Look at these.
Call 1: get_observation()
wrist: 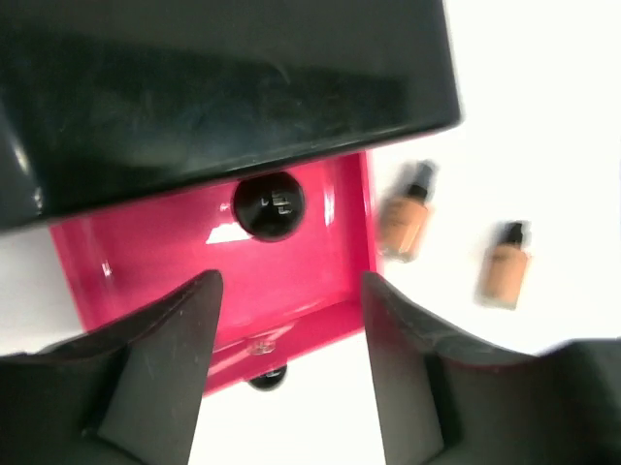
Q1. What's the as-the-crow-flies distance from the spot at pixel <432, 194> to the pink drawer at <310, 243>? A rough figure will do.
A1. 0.19 m

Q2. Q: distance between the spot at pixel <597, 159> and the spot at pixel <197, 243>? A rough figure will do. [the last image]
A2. 0.54 m

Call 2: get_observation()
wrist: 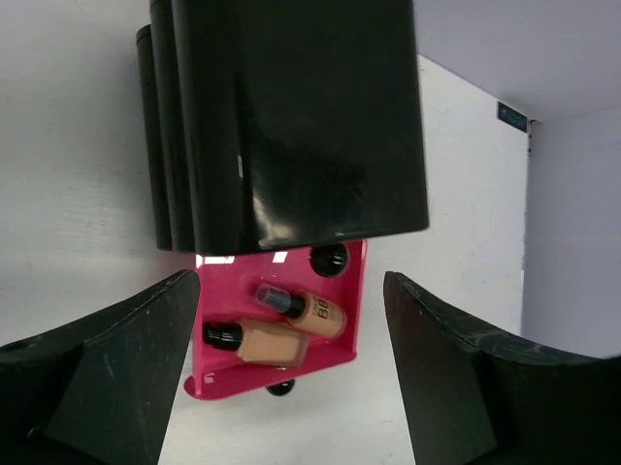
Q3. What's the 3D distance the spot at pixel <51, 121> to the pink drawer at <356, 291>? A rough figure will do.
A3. 0.31 m

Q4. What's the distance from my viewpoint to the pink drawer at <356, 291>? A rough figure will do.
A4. 0.39 m

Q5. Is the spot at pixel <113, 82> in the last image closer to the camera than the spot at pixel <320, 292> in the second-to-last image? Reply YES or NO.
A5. NO

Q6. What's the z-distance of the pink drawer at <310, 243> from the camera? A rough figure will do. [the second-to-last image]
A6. 0.26 m

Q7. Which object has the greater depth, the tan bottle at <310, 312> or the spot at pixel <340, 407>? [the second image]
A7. The spot at pixel <340, 407>

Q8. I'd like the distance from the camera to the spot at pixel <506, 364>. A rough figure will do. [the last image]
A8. 0.06 m

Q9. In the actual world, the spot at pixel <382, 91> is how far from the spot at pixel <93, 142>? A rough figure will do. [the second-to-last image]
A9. 0.10 m

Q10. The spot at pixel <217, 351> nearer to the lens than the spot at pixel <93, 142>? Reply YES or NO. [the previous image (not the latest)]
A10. NO

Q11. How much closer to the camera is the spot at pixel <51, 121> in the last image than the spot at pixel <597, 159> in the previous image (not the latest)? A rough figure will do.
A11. 0.18 m

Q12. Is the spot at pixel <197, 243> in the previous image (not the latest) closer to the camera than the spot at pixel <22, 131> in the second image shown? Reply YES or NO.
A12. YES

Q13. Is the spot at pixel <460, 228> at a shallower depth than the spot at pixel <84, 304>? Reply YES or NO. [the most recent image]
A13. NO

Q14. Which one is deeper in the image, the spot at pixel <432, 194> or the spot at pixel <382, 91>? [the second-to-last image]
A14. The spot at pixel <432, 194>

